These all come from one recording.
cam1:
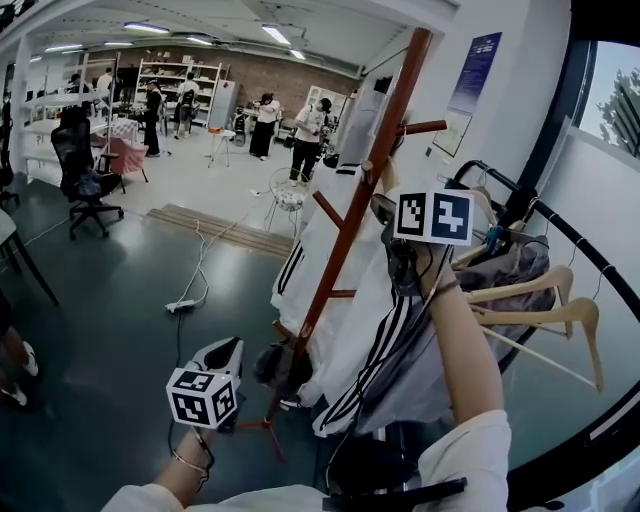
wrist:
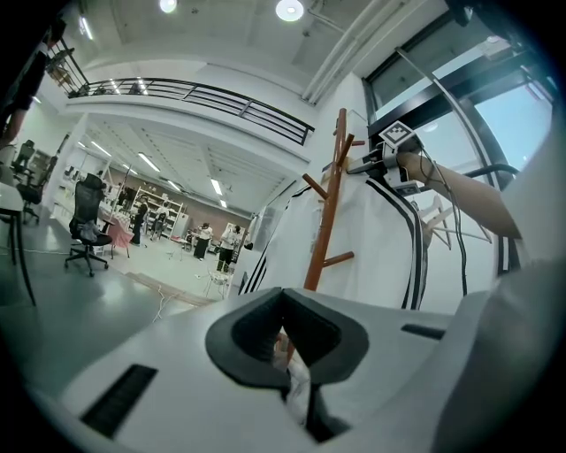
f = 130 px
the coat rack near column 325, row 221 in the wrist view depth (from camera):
0.33 meters
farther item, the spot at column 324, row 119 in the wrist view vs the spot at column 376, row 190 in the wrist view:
the spot at column 324, row 119 in the wrist view
